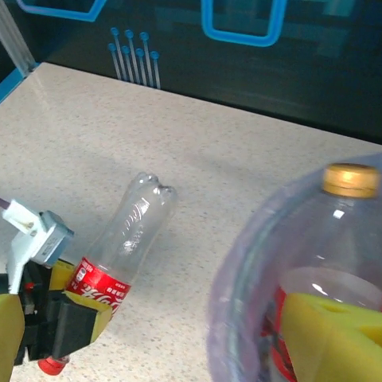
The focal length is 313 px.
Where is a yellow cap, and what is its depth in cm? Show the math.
Location: (350, 180)
Edge pixels: (350, 196), (353, 164)
Size in pixels = sqrt((353 - 350)**2 + (196 - 164)**2) = 32 px
Actual size ~ 2.1 cm
Distance from the camera = focal length * actual size / size in pixels = 313 * 2.1 / 32 = 20.5 cm
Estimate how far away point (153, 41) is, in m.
0.629
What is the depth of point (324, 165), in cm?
54.5
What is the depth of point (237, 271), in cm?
20.0
